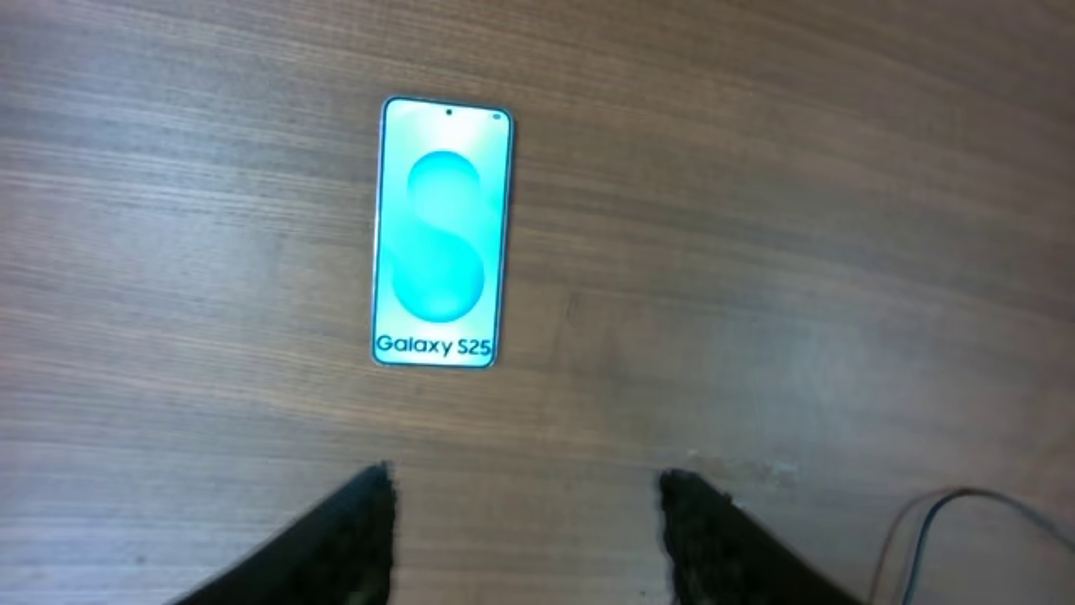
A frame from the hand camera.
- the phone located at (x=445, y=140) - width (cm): 7
